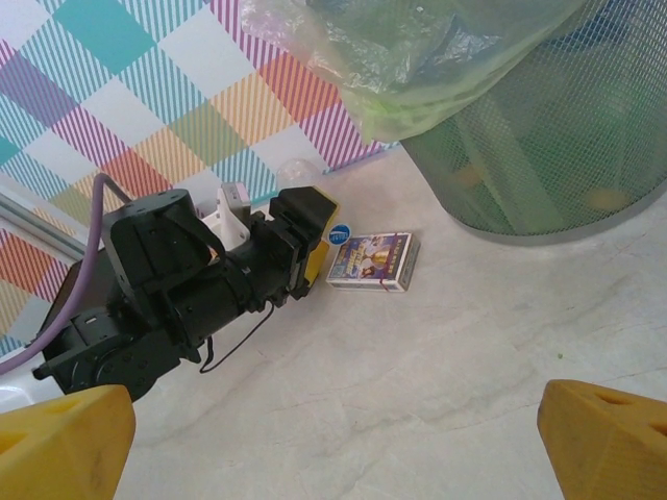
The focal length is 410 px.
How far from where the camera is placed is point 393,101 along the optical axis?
24.7cm

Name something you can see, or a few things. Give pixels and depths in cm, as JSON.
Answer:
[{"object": "bin", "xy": [552, 136], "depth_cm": 25.4}]

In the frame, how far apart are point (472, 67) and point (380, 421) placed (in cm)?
26.9

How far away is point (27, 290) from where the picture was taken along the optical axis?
0.78m

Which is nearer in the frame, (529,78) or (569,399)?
(569,399)

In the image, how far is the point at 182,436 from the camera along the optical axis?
1.476 ft

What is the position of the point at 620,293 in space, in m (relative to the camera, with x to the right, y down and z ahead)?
(0.211, 0.030, 0.293)

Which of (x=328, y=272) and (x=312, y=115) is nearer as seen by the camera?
(x=328, y=272)

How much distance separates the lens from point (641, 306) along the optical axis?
28.1 centimetres

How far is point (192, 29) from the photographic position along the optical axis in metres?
0.48

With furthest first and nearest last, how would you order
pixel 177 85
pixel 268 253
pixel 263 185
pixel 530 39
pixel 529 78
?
pixel 263 185
pixel 177 85
pixel 268 253
pixel 529 78
pixel 530 39

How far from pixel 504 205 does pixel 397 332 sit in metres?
0.15

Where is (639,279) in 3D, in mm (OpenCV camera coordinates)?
(224, 20, 292)

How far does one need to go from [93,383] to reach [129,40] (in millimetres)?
422

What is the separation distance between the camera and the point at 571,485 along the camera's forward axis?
83mm

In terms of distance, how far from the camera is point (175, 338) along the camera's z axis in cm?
31.4

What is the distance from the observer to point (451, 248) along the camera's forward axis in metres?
0.40

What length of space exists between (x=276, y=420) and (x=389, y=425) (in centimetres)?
11.9
